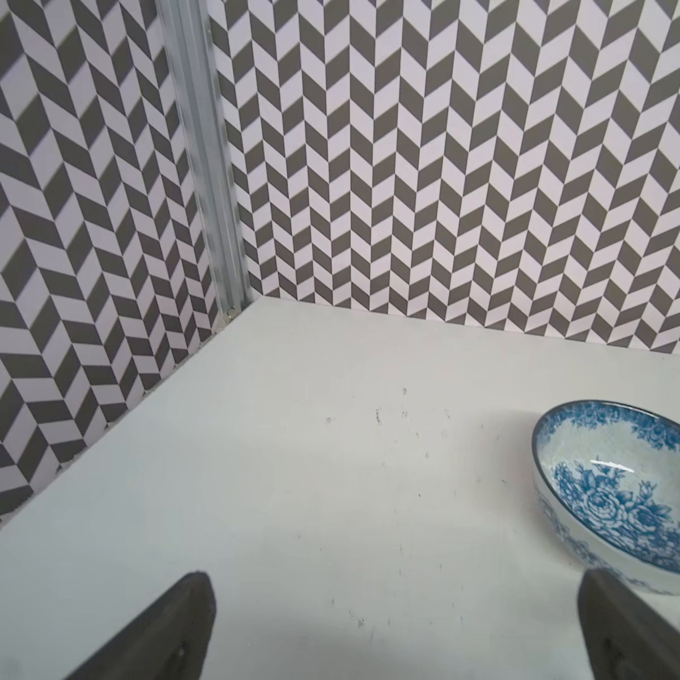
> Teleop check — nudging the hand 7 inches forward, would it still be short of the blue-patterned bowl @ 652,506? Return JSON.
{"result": false}
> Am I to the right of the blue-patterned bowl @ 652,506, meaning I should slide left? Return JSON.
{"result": false}
